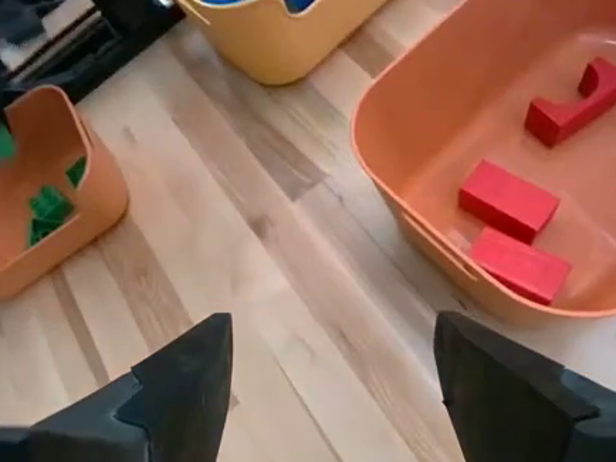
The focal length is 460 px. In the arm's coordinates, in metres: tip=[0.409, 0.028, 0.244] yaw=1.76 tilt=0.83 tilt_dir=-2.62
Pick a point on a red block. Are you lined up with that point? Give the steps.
Red block: pixel (511, 203)
Where the gripper would land if it went straight down: (415, 414)
Offset right in the picture ≈ 0.083 m
Offset up in the picture ≈ 0.135 m
Picture right, in the arm's axes = (cos(yaw), sin(yaw)) = (cos(1.76), sin(1.76)) = (-0.188, 0.982)
Picture up, in the arm's axes = (-sin(yaw), cos(yaw)) = (-0.982, -0.188)
Move = offset right · picture right + offset up · picture up = 0.083 · (-0.188, 0.982) + 0.135 · (-0.982, -0.188) = (-0.148, 0.056) m
Target = tip + move = (0.409, 0.028) + (-0.148, 0.056) = (0.261, 0.084) m
Length of the move = √((-0.148)² + 0.056²) = 0.158 m
Lined up (within 0.02 m)? 0.158 ≥ 0.02, so no
